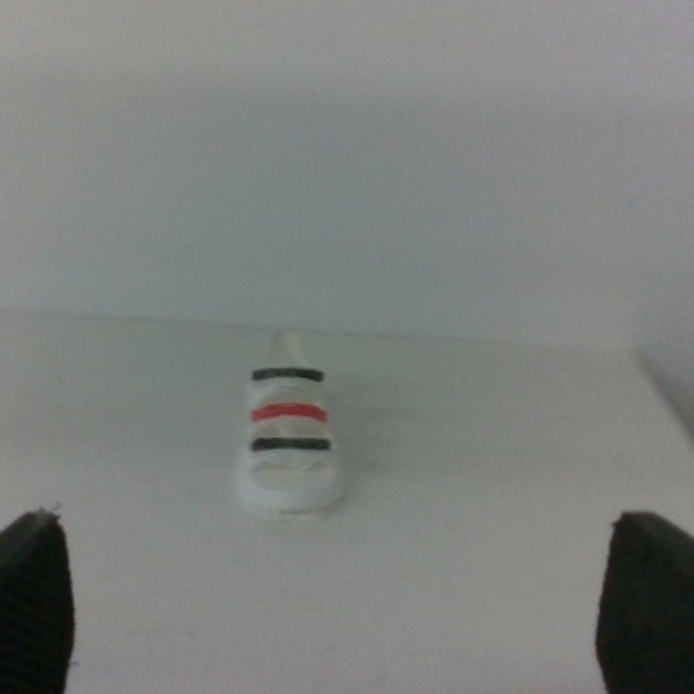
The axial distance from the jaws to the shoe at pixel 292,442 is 0.30 m.
